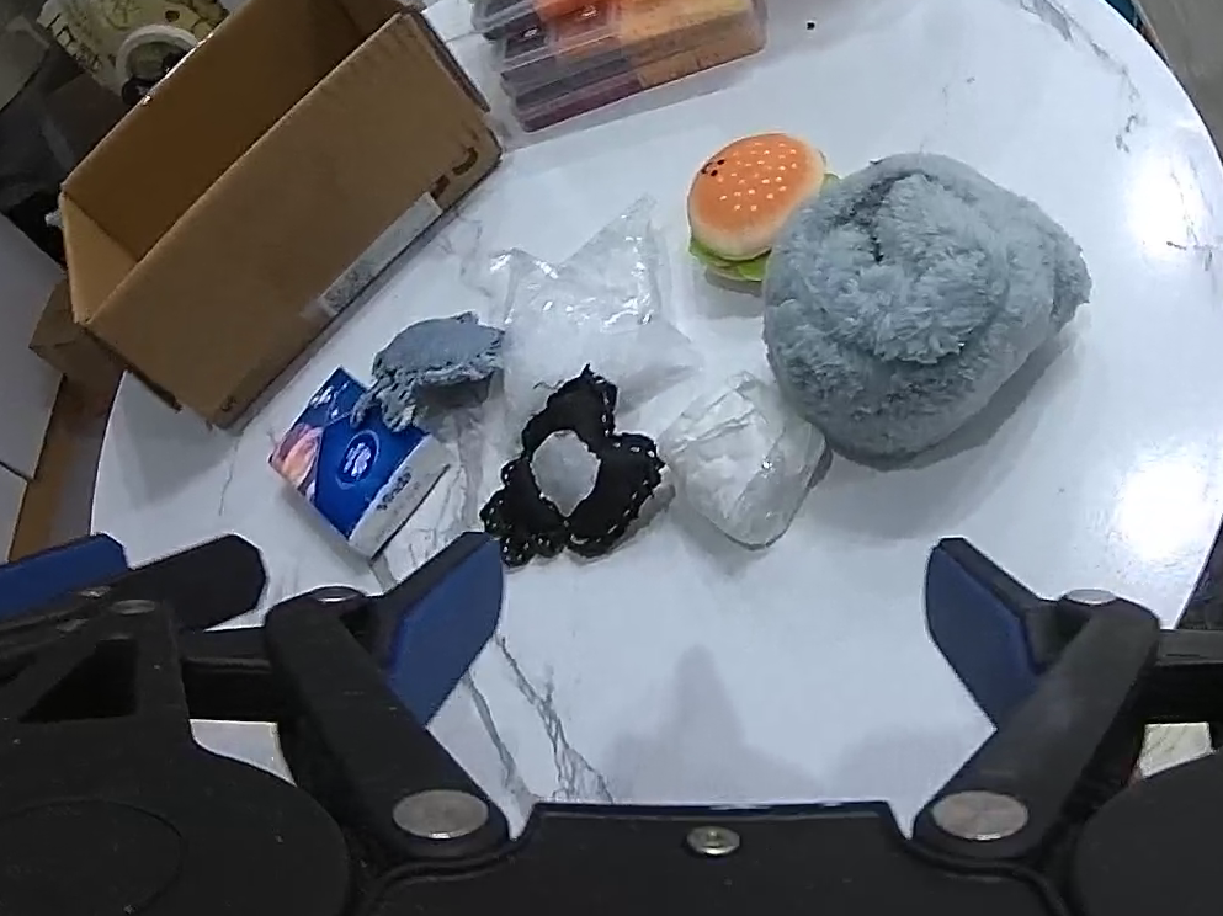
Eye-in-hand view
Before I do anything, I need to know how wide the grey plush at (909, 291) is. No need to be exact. It's about 3 in across.
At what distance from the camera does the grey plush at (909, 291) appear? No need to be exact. Close to 10 in.
